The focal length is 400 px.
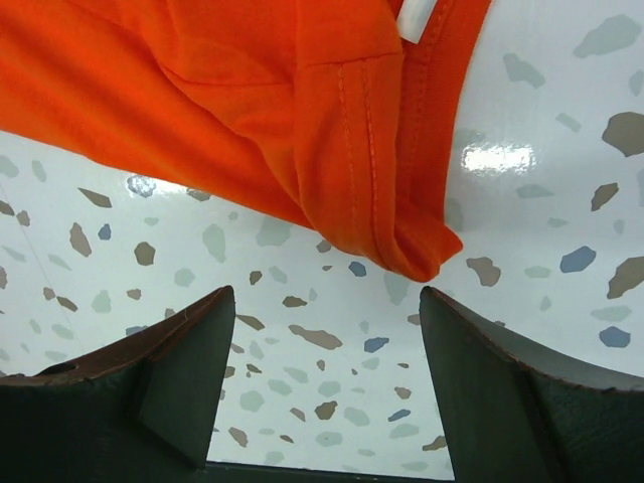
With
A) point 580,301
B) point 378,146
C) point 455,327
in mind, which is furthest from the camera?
point 580,301

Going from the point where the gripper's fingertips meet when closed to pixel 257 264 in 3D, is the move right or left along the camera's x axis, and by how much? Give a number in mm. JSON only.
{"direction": "left", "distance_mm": 37}

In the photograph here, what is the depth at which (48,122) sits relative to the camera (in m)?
0.185

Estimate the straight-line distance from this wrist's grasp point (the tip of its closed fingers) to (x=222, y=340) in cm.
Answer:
4.1

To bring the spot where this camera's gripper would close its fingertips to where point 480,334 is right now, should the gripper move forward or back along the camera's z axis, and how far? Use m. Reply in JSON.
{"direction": "back", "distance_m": 0.055}

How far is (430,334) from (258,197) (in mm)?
100

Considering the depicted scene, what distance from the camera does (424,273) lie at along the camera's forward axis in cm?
16.3

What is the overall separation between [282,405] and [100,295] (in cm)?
13.2

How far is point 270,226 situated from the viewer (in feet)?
0.650

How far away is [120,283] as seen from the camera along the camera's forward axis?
0.231m

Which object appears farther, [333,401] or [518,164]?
[333,401]

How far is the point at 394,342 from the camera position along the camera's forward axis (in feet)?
0.719

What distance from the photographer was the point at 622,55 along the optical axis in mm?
142

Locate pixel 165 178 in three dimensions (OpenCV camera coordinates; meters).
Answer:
(-0.080, -0.033, 0.191)

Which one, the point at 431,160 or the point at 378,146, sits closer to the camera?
the point at 378,146

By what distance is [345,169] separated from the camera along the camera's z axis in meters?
0.147

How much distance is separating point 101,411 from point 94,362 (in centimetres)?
1.9

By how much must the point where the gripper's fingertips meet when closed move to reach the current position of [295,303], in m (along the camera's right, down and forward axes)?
(-0.018, 0.013, 0.068)

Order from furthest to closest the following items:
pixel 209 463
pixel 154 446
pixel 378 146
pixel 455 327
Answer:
pixel 209 463 → pixel 378 146 → pixel 455 327 → pixel 154 446

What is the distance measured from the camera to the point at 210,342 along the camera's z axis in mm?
117

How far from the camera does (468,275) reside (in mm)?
193

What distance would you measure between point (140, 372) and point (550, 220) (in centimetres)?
17.1

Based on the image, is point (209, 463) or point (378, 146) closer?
point (378, 146)

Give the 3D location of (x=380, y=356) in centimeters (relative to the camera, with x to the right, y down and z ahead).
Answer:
(2.9, 6.2, 22.5)

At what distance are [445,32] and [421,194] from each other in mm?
62

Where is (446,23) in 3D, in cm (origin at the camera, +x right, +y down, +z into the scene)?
(4.2, -8.1, 14.2)
